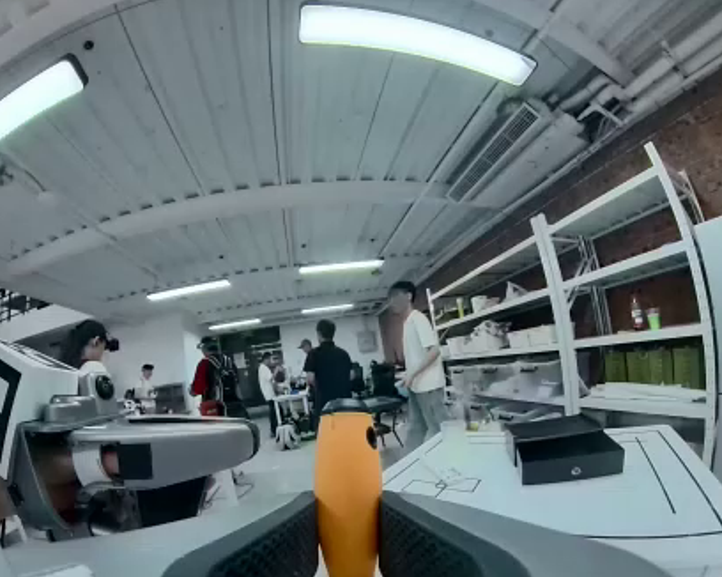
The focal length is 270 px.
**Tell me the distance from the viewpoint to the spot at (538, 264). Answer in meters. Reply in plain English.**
From the viewpoint of this photo, the spot at (538, 264) is 2.632 meters away.

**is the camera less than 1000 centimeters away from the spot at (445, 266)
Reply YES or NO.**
YES

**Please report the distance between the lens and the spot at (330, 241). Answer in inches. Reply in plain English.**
Measured from the camera, the spot at (330, 241) is 154.6 inches away.

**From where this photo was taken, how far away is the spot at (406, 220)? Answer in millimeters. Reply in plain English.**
The range from the camera to the spot at (406, 220) is 3504 millimeters.

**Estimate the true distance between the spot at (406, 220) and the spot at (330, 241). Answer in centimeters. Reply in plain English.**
A straight line from the spot at (406, 220) to the spot at (330, 241) would be 112.1 centimeters long.

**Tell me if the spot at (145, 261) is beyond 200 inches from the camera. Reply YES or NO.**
NO

